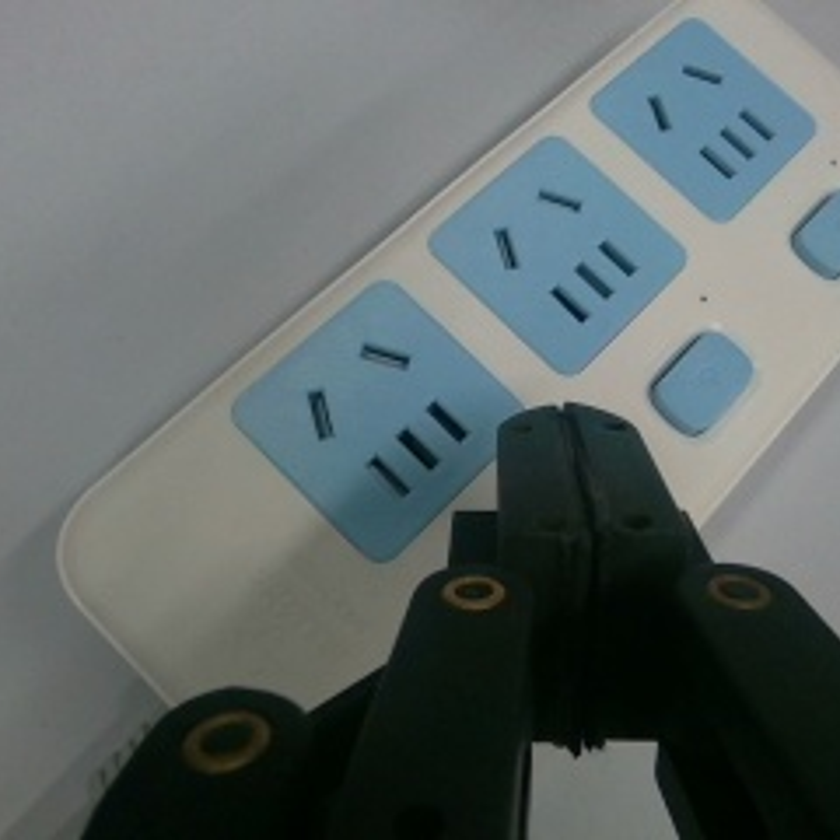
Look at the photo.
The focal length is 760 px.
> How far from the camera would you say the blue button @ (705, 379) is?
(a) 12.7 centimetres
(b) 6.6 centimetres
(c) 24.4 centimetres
(a) 12.7 centimetres
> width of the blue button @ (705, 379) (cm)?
1.2 centimetres
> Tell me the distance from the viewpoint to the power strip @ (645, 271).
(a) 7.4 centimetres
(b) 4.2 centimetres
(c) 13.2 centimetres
(c) 13.2 centimetres
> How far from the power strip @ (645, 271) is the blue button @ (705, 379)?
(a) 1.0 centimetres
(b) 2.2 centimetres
(b) 2.2 centimetres
